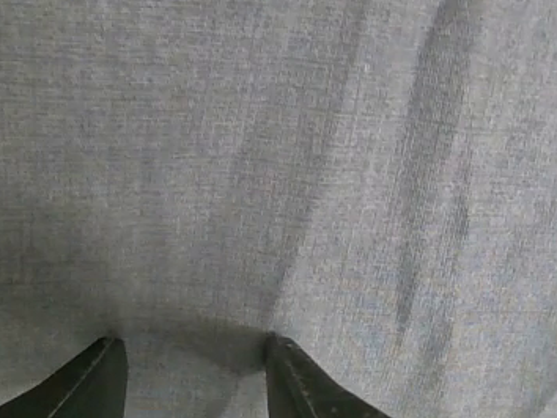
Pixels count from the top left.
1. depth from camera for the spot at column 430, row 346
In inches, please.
approximately 6.3 in
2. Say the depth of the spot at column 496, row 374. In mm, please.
approximately 168 mm
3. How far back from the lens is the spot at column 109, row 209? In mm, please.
approximately 131 mm
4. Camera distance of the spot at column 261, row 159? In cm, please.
approximately 13.6 cm
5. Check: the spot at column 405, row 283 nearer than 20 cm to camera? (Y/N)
Y
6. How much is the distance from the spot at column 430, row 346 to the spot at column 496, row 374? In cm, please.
approximately 2.3 cm
